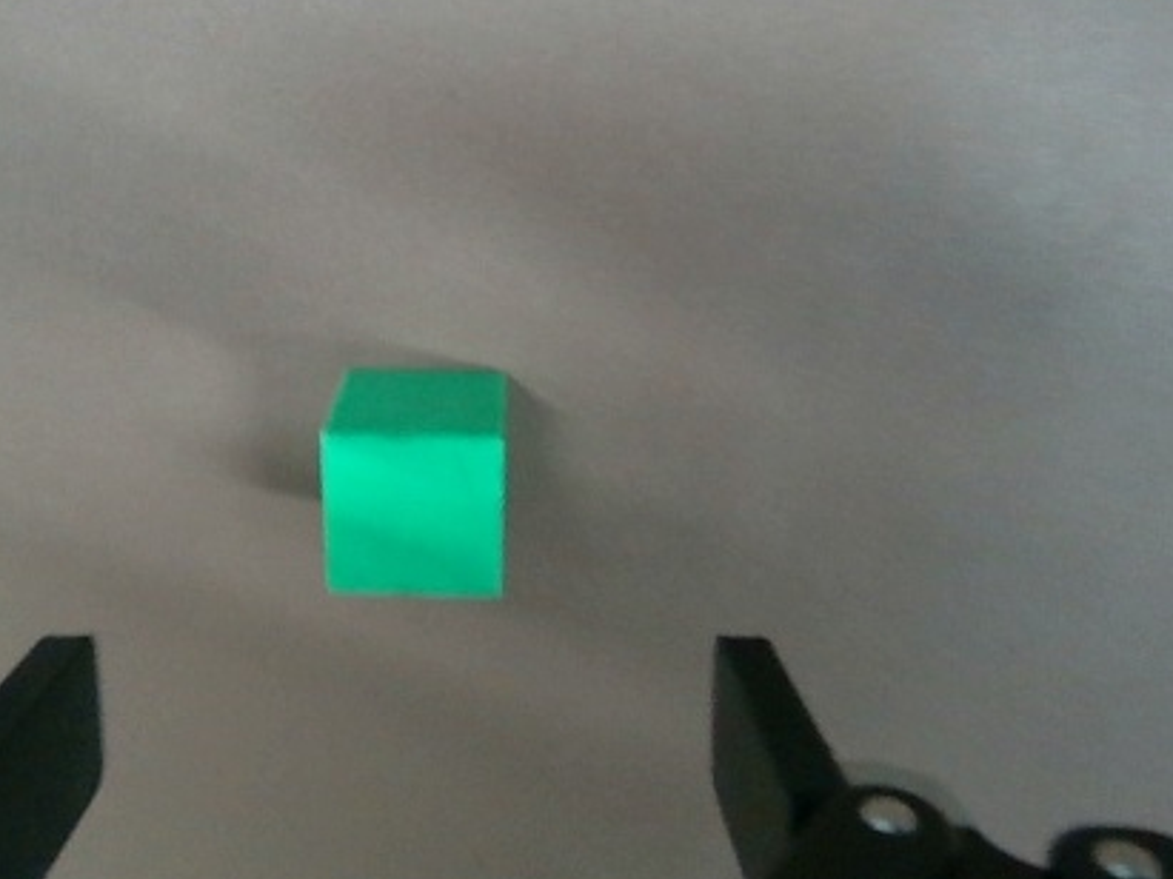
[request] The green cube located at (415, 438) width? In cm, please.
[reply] 3.3 cm.
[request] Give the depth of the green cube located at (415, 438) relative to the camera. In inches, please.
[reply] 8.0 in.
